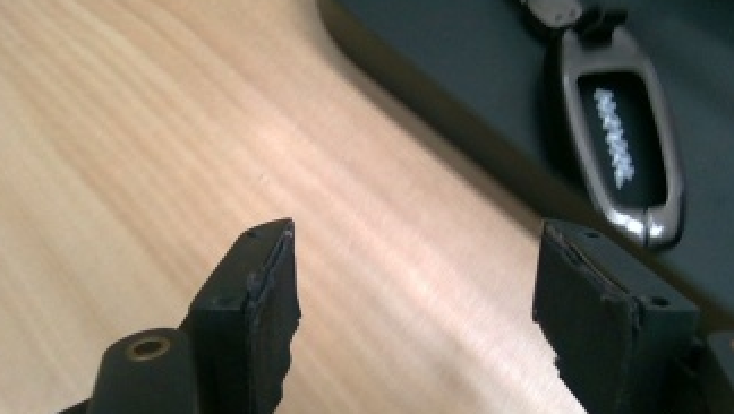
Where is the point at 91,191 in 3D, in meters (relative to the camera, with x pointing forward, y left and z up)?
(0.193, 0.107, 0.006)

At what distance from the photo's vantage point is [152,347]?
2.65 inches

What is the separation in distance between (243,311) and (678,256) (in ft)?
0.524

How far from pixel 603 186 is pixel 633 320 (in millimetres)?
103

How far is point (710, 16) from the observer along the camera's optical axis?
0.681 feet

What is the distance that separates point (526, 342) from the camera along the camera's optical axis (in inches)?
6.30

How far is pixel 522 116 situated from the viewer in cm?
19.3

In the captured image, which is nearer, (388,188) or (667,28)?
(388,188)

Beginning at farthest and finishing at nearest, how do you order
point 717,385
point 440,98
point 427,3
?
point 427,3 > point 440,98 > point 717,385

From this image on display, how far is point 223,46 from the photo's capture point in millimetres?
218

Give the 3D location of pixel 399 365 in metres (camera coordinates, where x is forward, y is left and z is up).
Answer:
(0.160, -0.011, -0.052)

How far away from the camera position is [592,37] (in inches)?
7.18

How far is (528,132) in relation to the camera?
19.0cm

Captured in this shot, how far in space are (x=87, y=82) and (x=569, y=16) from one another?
8.07 inches

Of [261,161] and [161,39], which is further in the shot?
[161,39]

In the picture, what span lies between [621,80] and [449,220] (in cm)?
7.9

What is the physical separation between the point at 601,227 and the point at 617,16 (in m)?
0.082

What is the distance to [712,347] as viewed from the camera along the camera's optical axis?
0.204 feet

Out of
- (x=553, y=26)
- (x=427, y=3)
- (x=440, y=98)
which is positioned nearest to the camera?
(x=440, y=98)

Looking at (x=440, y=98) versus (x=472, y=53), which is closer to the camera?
(x=440, y=98)

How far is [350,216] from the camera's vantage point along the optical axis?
0.182 metres

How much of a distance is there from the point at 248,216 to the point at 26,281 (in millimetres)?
84

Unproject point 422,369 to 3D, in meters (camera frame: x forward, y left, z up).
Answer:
(0.159, -0.018, -0.053)
